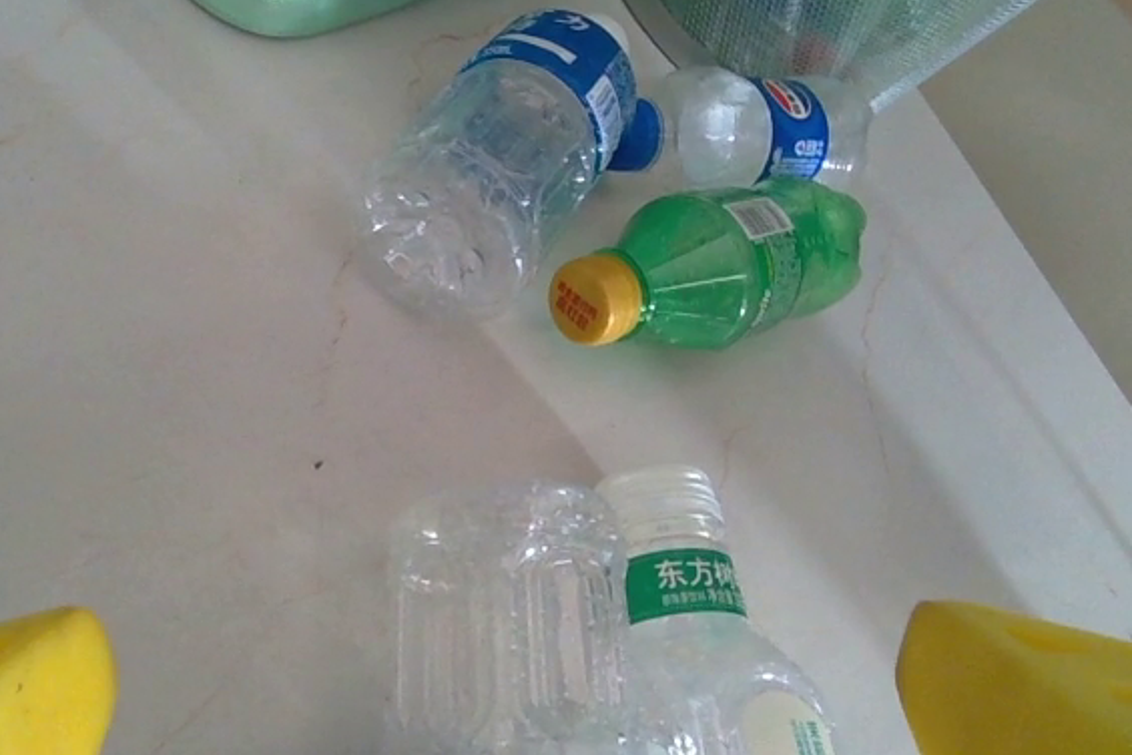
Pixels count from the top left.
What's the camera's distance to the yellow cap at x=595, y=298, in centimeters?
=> Around 25.8 cm.
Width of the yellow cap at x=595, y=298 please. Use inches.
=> Around 1.2 in.
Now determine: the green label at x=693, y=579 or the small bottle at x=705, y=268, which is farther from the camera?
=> The small bottle.
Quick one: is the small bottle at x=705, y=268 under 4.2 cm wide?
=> No.
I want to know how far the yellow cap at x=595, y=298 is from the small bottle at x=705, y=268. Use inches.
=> Around 1.8 in.
